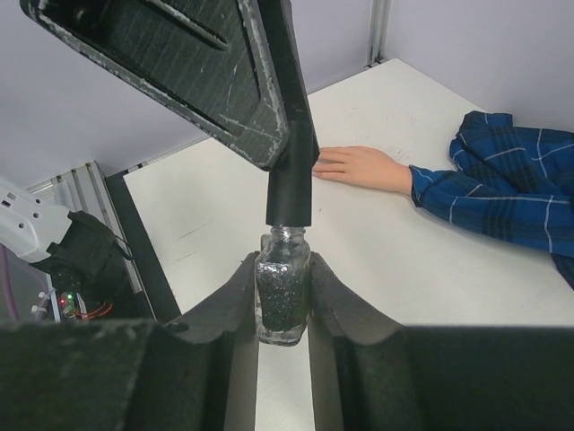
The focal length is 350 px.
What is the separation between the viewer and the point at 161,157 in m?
0.73

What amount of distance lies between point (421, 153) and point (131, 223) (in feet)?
1.79

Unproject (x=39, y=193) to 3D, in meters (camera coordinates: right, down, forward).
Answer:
(-0.489, -0.052, 0.681)

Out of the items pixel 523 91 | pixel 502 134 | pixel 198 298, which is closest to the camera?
pixel 198 298

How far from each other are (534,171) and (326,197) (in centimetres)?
32.4

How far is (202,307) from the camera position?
8.9cm

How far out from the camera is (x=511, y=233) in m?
0.50

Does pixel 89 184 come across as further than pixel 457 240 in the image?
Yes

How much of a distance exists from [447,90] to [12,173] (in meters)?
0.90

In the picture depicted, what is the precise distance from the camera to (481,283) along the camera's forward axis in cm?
49.4

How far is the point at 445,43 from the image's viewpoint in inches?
28.45

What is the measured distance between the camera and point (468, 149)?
60.7cm

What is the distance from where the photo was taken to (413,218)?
0.57m

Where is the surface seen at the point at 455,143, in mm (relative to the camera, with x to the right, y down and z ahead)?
(303, -139, 632)

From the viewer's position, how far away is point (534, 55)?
586mm

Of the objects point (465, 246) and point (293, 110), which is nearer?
point (293, 110)

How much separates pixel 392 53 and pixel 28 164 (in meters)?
0.84

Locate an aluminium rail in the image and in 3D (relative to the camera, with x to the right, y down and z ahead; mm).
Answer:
[91, 180], at (-389, -78, 685)
